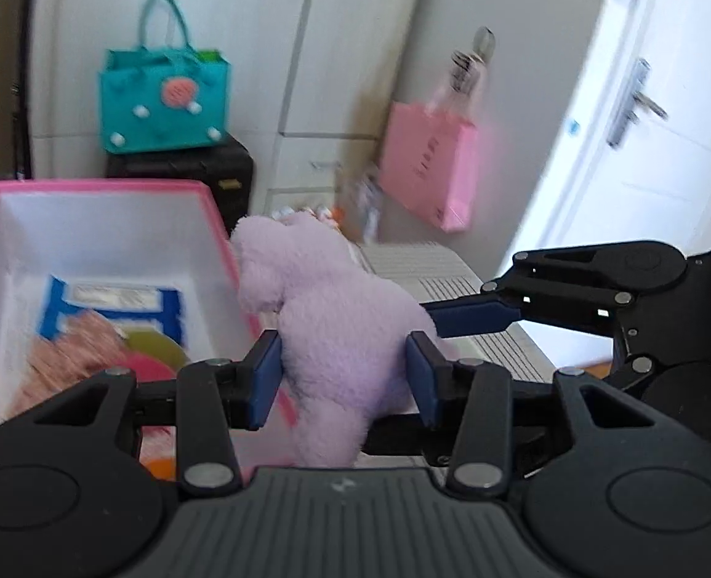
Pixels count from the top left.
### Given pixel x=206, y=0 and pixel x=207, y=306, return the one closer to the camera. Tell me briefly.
Pixel x=207, y=306 is in front.

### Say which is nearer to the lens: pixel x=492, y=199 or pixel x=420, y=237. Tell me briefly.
pixel x=492, y=199

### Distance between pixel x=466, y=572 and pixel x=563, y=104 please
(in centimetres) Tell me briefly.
I get 93.5 cm.

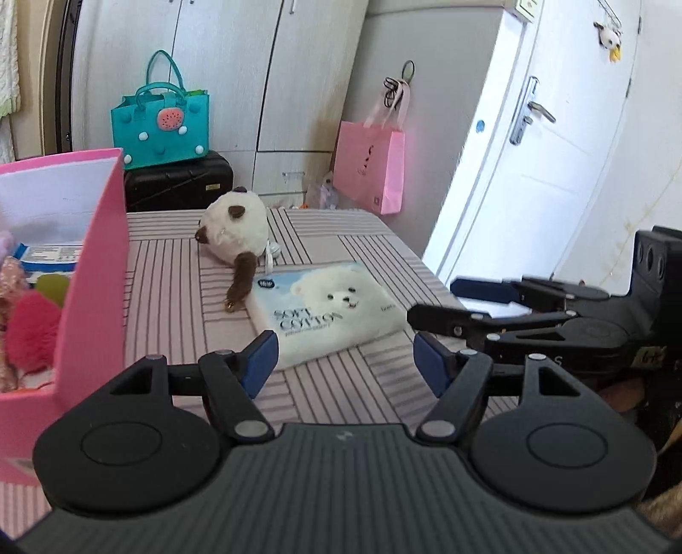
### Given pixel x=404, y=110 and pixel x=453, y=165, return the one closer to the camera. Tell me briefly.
Pixel x=453, y=165 is in front.

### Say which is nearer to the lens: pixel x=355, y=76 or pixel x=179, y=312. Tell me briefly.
pixel x=179, y=312

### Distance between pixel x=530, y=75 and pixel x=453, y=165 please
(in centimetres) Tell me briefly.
I get 36.2 cm.

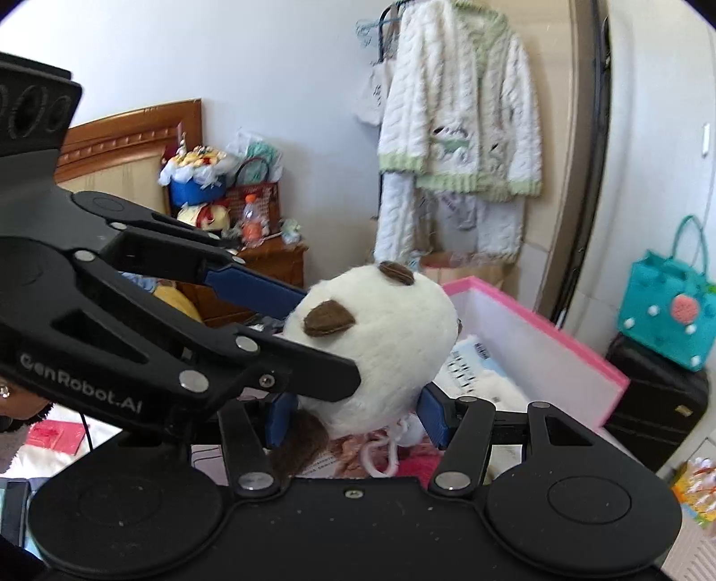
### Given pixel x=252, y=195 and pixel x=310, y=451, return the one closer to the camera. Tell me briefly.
Pixel x=310, y=451 is in front.

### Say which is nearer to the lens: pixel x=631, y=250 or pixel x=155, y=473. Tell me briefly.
pixel x=155, y=473

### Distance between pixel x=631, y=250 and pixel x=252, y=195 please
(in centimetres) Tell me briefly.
I get 114.6 cm.

